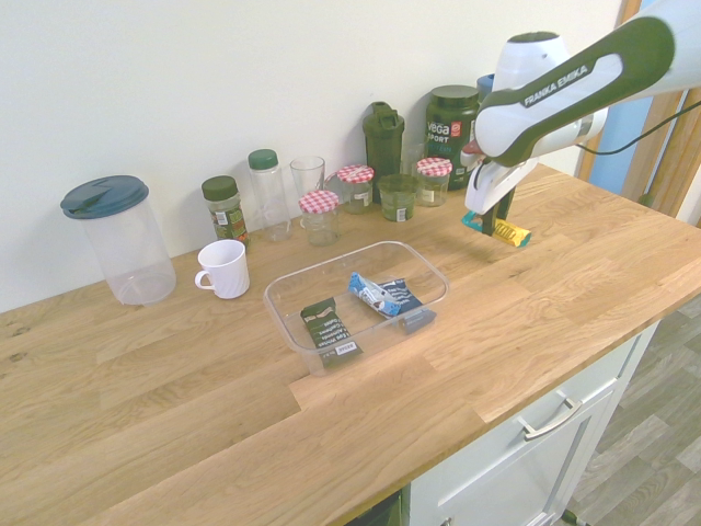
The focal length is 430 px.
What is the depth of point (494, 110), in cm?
54.2
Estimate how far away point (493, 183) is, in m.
0.692
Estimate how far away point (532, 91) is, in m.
0.489
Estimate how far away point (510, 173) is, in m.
0.733
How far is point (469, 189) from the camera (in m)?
0.701
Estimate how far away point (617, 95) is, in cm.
41.7
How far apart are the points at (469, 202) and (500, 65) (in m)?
0.207
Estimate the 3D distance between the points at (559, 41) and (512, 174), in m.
0.213
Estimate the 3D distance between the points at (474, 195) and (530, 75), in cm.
18.9
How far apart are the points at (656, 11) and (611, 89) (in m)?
0.068
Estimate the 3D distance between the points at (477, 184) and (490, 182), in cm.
2.0
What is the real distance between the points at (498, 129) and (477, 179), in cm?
13.9
